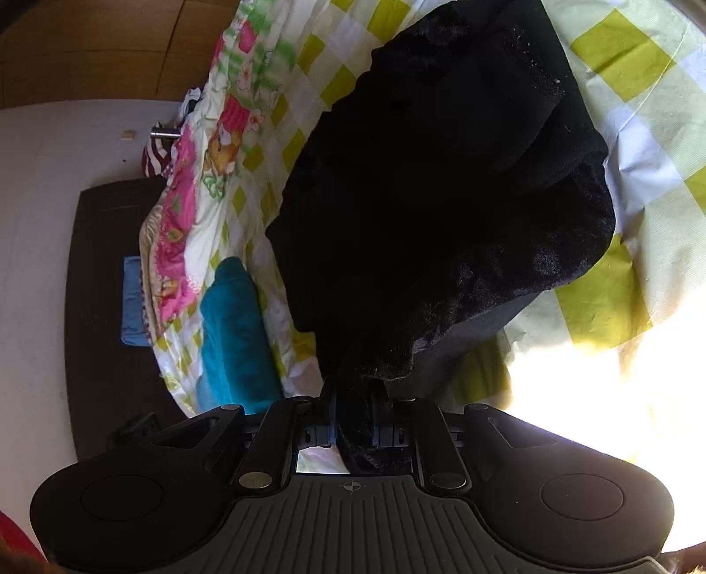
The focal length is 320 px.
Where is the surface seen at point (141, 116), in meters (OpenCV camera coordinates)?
(-1.457, -1.281, 1.637)

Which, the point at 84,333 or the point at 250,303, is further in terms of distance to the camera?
the point at 84,333

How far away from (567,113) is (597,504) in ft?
0.50

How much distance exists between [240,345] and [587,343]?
436 millimetres

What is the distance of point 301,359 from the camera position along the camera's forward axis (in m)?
0.41

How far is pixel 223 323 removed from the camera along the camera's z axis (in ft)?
1.57

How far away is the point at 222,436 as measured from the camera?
0.07 m

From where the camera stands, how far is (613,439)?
13.4cm

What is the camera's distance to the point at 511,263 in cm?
14.6

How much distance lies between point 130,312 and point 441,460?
133.6 centimetres

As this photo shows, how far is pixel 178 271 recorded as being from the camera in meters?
0.92

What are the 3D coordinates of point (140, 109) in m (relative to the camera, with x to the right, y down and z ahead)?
(-1.511, -1.367, 1.653)

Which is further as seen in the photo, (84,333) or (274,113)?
(84,333)

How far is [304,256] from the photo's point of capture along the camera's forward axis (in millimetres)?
329

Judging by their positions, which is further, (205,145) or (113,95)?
(113,95)

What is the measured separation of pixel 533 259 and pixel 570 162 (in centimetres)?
5.1

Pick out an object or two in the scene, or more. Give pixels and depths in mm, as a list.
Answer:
- teal cloth (234,327): 475 mm
- floral quilt (177,230): 1017 mm

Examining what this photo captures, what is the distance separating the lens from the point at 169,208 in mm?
1071
